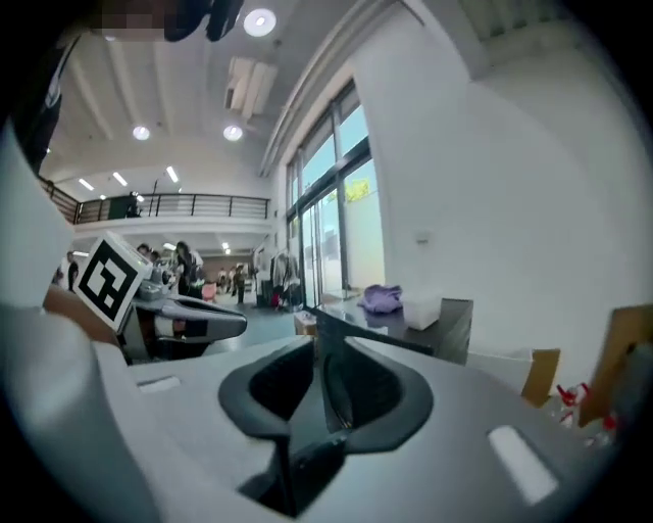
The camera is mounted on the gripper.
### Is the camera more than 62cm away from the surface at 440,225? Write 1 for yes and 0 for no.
1

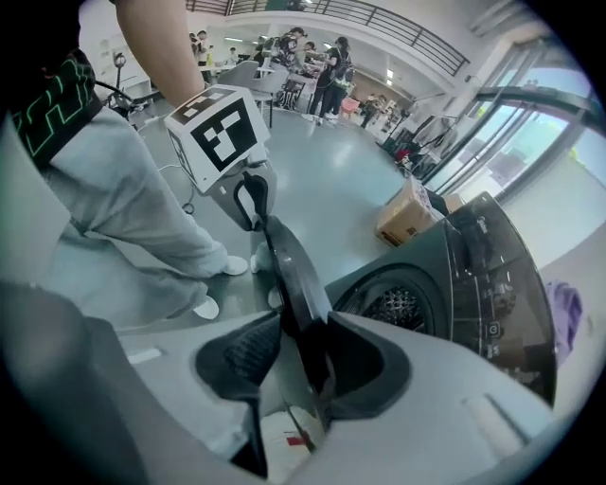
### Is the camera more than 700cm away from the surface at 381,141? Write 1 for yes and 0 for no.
0

